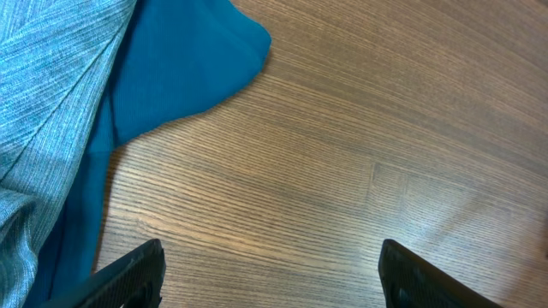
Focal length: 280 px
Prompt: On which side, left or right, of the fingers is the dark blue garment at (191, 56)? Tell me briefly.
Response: Left, I think.

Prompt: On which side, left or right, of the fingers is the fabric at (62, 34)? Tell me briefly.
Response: Left, I think.

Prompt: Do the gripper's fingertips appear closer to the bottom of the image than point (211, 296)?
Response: No.

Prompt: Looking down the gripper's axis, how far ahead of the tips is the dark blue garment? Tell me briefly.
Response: 5.2 inches in the pointing direction.

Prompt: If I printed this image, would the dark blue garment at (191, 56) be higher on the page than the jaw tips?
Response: Yes.

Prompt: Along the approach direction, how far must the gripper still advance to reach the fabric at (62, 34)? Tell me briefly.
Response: Estimated 3.5 inches.

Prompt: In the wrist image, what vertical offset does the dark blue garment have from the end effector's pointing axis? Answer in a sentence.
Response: I'd say 1.9 inches up.

